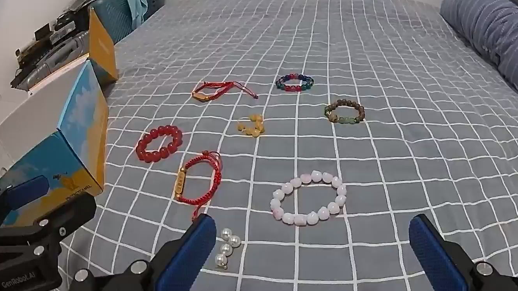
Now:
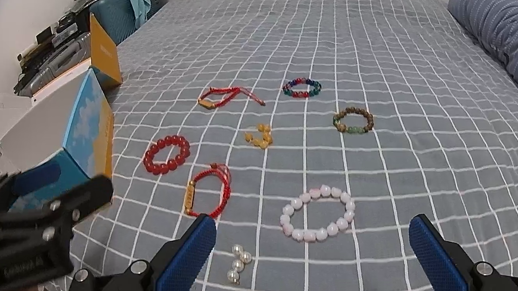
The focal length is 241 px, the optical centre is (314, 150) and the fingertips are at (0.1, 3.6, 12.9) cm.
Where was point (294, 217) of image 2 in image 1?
[285, 202]
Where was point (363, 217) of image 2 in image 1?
[355, 202]
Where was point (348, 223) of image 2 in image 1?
[340, 207]
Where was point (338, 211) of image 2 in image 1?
[330, 195]
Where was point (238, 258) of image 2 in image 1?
[226, 242]
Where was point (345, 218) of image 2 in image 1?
[336, 202]
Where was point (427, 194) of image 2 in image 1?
[420, 180]
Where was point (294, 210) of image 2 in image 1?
[284, 195]
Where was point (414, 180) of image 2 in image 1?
[406, 167]
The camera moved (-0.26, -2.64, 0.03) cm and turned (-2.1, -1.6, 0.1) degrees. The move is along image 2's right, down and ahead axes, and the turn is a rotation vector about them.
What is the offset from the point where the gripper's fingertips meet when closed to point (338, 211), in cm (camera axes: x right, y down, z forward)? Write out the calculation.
In image 1: (330, 195)
Lens distortion: small
With the camera's turn undone = (330, 195) rotated by (2.1, 1.6, -0.1) degrees = (337, 186)
Shift in y = 186 − 211 = -25 px
Pixels from centre = 186 − 150 = 36 px
Depth = (focal length × move down − pixels from centre × move ahead) ÷ shift = (241 × (-2.64) − 36 × 0.03) ÷ (-25) = (-636.24 − 1.08) ÷ (-25) = -637.32 ÷ (-25) = 25.5 cm
Right of the camera ≈ 2.6 cm
Down from the camera ≈ 6.6 cm
From the fingertips = (right, down, depth) − fingertips = (2.6, 6.6, 25.5) − (0.1, 3.6, 12.9) = (2.5, 3.0, 12.6) cm
Would the fingertips close on that exact spot? no
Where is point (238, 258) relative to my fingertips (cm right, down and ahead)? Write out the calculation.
In image 1: (226, 242)
Lens distortion: too large to triangulate
Estimated depth ≈ 21.2 cm
Right of the camera ≈ -7.6 cm
Down from the camera ≈ 10.7 cm
From the fingertips = (right, down, depth) − fingertips = (-7.6, 10.7, 21.2) − (0.1, 3.6, 12.9) = (-7.7, 7.1, 8.3) cm
Would the fingertips close on that exact spot? no
